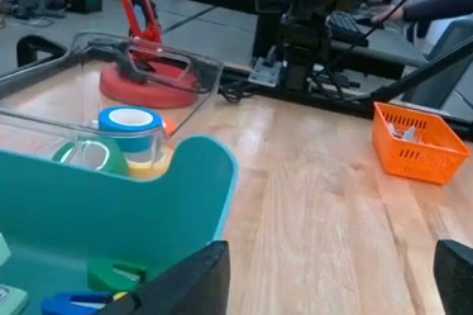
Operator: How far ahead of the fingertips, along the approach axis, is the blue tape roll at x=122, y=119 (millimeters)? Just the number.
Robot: 305
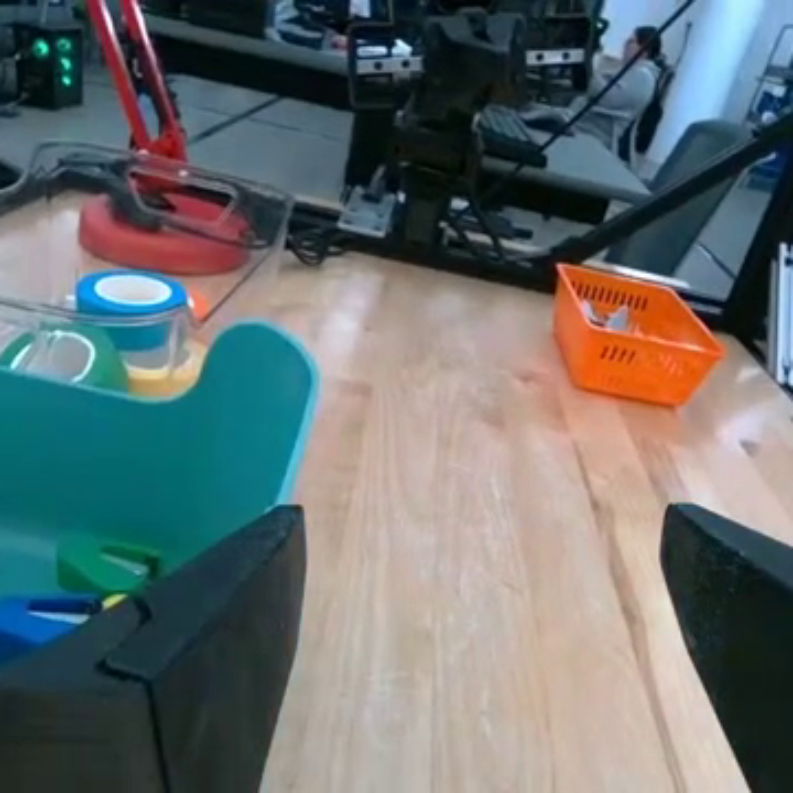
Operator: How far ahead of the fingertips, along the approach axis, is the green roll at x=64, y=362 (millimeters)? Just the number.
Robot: 172
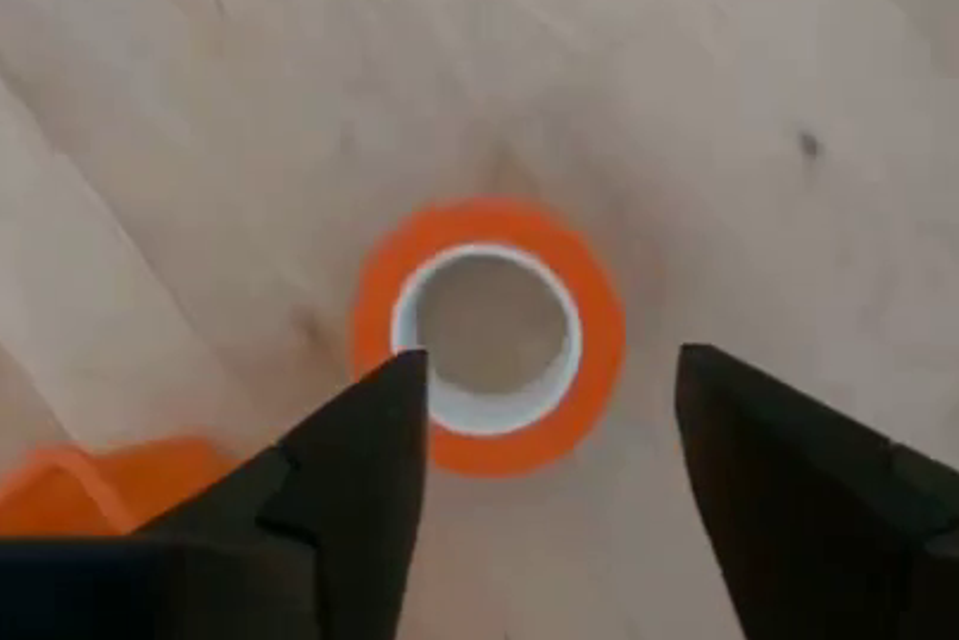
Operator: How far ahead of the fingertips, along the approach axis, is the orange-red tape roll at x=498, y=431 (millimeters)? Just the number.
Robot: 55
